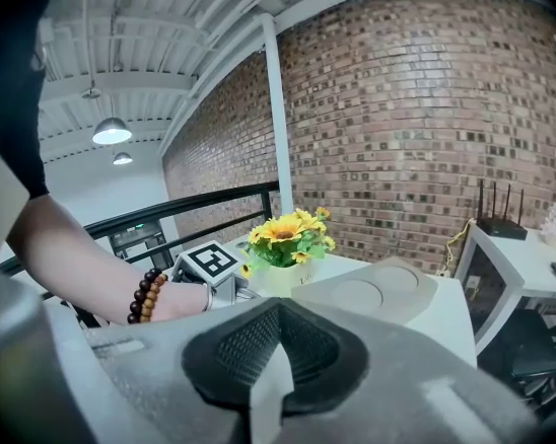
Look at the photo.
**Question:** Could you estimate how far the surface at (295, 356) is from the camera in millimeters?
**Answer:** 83

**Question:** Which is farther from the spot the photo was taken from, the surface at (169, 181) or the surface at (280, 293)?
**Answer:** surface at (169, 181)

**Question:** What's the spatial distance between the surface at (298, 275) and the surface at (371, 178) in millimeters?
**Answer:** 855

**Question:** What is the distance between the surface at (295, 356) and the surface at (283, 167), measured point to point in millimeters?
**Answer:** 1125

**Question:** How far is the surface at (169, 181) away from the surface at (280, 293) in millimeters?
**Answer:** 5235

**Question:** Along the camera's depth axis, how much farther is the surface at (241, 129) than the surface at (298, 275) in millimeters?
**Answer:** 1146

